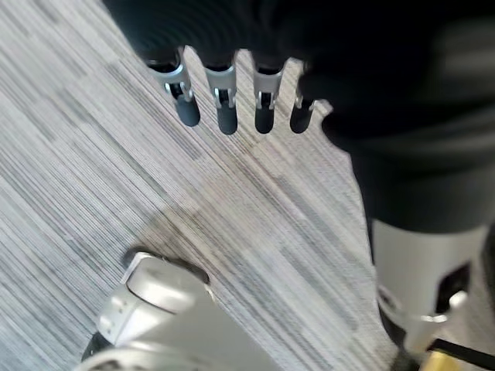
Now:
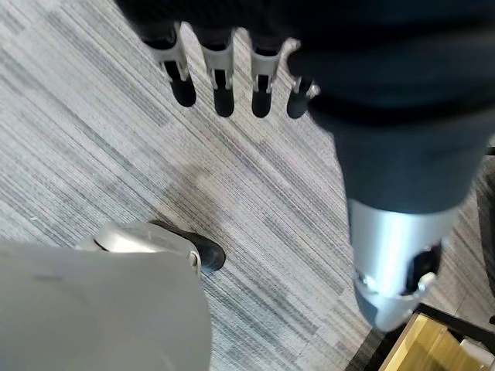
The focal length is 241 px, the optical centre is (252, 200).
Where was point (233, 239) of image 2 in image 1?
[252, 268]
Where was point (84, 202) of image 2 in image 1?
[118, 225]
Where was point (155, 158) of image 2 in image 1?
[185, 187]
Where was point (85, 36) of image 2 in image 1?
[137, 84]
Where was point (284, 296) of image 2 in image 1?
[299, 330]
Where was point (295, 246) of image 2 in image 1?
[310, 277]
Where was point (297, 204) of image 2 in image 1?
[311, 235]
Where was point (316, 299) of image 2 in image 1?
[331, 335]
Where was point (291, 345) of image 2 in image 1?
out of view
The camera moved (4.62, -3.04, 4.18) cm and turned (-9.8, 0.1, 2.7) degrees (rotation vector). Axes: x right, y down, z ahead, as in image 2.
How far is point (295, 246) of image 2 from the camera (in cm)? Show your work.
Match in image 1: (310, 277)
Lens distortion: small
Corrected for the turn = (310, 277) rotated by (9.8, -0.1, -2.7) degrees = (310, 231)
Disparity in x = 310 − 295 = 15 px
Pixels from centre = 310 − 252 = 58 px
Depth = (focal length × move right − pixels from centre × move ahead) ÷ disparity = (241 × 4.62 − 58 × 4.18) ÷ 15 = (1113.42 − 242.44) ÷ 15 = 870.98 ÷ 15 = 58.1 cm
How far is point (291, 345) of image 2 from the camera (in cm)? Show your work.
Match in image 1: out of view, so can't triangulate
Estimated depth ≈ 59.6 cm
